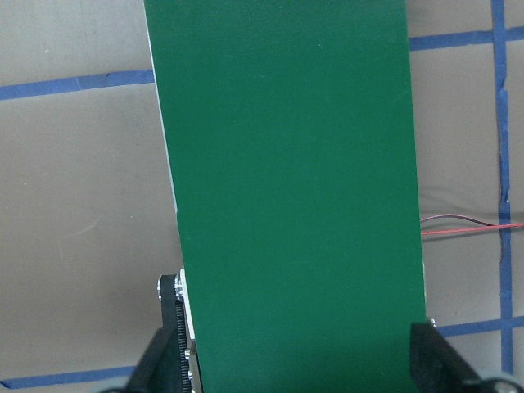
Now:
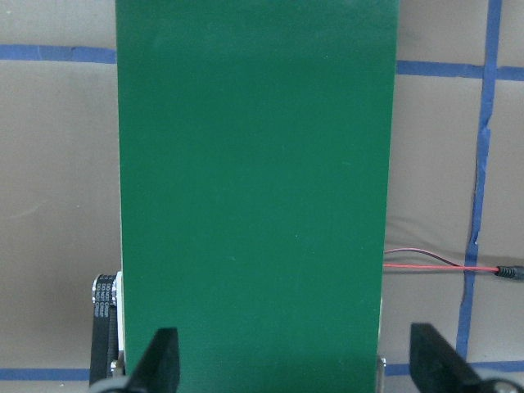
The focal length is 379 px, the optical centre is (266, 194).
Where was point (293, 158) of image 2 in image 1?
[324, 145]
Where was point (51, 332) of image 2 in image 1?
[123, 333]
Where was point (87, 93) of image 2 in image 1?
[125, 113]
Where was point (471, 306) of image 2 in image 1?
[510, 262]
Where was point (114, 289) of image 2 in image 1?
[177, 286]
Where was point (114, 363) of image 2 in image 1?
[187, 351]
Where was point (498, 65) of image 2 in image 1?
[506, 27]
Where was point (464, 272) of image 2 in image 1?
[500, 230]
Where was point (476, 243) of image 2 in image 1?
[507, 202]
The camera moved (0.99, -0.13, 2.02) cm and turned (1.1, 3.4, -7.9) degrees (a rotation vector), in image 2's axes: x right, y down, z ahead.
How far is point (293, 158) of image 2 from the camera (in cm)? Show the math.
Match in image 1: (324, 145)
Lens distortion: small
With the camera's turn undone = (324, 145) rotated by (-1.1, -3.4, 7.9) degrees = (307, 160)
Shift in x = 307 - 293 = 14 px
Pixels from centre = 307 - 266 = 41 px
Depth = (focal length * move right - pixels from centre * move ahead) / shift = (379 * 0.99 - 41 * 2.02) / 14 = (375.21 - 82.82) / 14 = 292.39 / 14 = 20.9 cm
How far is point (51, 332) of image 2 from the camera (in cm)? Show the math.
Match in image 1: (123, 333)
Lens distortion: small
With the camera's turn undone = (123, 333) rotated by (-1.1, -3.4, 7.9) degrees = (77, 322)
Shift in x = 77 - 51 = 26 px
Pixels from centre = 77 - 266 = -189 px
Depth = (focal length * move right - pixels from centre * move ahead) / shift = (379 * 0.99 - (-189) * 2.02) / 26 = (375.21 - (-381.78)) / 26 = 756.99 / 26 = 29.1 cm
